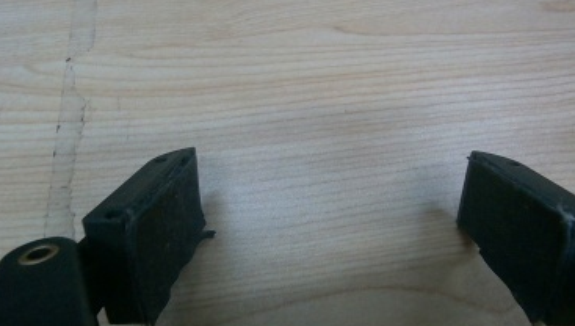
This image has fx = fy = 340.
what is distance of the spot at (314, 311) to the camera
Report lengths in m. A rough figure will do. ~0.09m
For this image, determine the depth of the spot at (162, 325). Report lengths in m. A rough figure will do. ~0.09m
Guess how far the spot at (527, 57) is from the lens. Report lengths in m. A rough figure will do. ~0.13m
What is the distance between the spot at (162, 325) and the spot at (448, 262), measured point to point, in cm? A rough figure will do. ~8cm
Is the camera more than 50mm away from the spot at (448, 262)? Yes
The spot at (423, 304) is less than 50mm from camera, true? No
